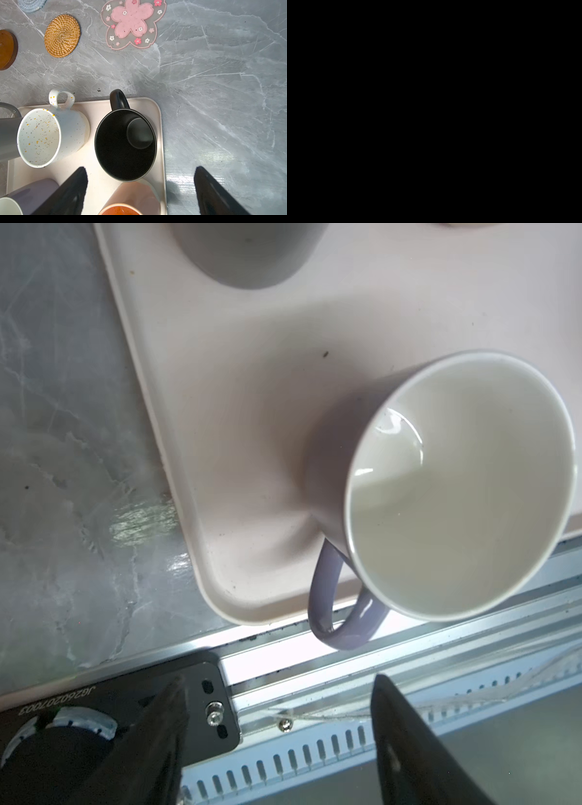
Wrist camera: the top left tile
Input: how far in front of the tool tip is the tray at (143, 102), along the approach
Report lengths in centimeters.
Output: approx. 18.4 centimeters
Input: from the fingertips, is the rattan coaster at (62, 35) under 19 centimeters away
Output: no
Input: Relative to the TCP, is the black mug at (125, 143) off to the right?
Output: no
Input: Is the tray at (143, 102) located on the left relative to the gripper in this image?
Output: no
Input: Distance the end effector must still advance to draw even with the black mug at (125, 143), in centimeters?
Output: approx. 13.6 centimeters
